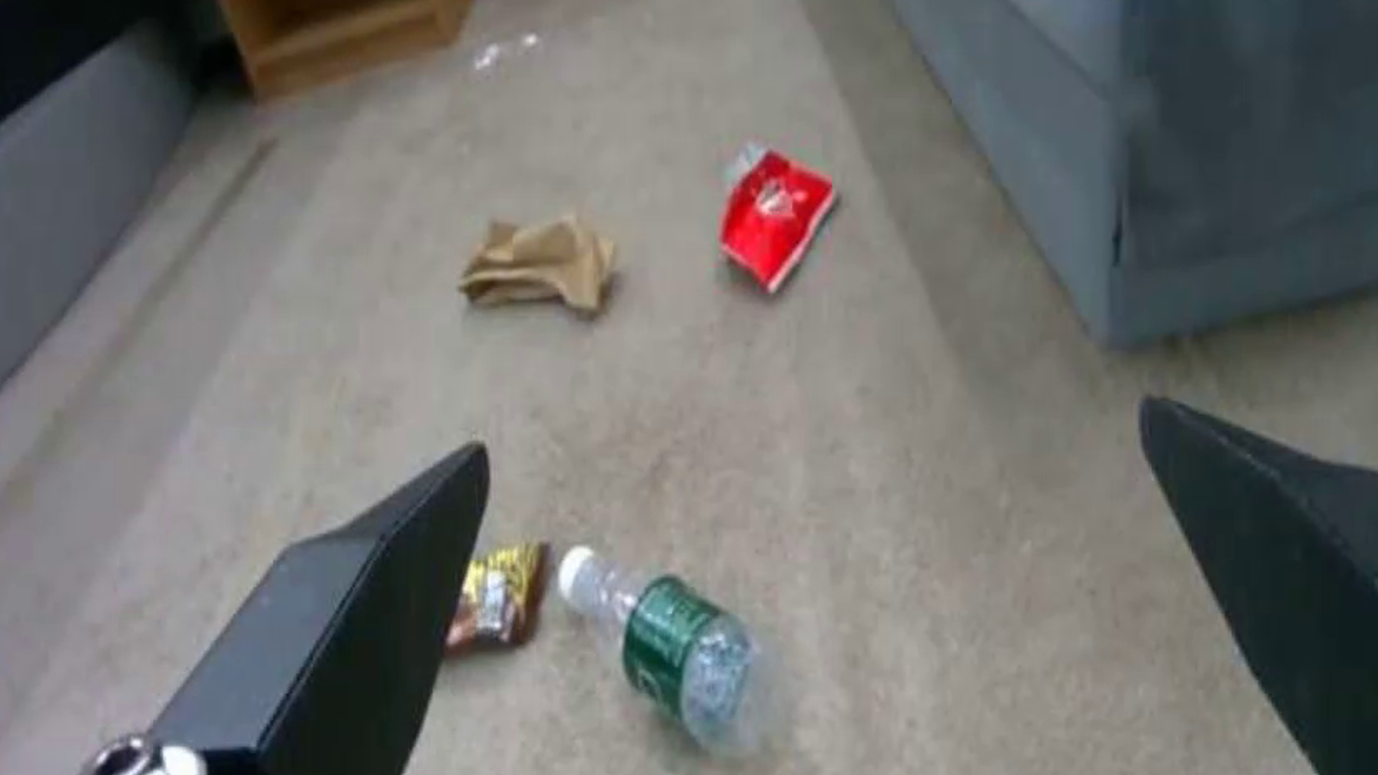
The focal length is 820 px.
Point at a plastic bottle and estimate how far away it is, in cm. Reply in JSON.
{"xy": [688, 654], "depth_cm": 47.4}
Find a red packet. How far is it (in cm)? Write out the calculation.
Pixel: (778, 205)
Opposite edges: (729, 195), (810, 242)
Apparent span = sqrt((810 - 729)^2 + (242 - 195)^2) = 94 px
Actual span ≈ 9.1 cm
Depth = focal length * actual span / apparent span = 820 * 9.1 / 94 = 79.4 cm
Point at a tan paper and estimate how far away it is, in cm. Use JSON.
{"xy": [561, 258], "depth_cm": 86.5}
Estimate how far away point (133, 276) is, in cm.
119.3
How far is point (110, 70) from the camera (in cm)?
137.8
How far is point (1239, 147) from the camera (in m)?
0.516
